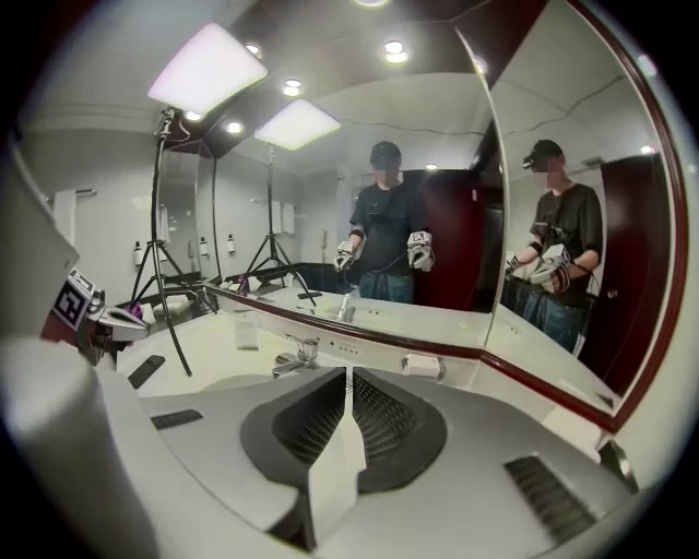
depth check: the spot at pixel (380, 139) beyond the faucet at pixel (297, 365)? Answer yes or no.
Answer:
Yes
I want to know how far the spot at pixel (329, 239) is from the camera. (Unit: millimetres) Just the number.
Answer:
1997
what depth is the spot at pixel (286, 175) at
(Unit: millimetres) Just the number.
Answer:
1713
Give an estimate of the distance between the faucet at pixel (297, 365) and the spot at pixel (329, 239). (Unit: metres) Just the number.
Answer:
1.786
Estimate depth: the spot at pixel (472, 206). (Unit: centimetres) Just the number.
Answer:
126.0
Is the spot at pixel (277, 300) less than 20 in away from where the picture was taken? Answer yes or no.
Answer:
No
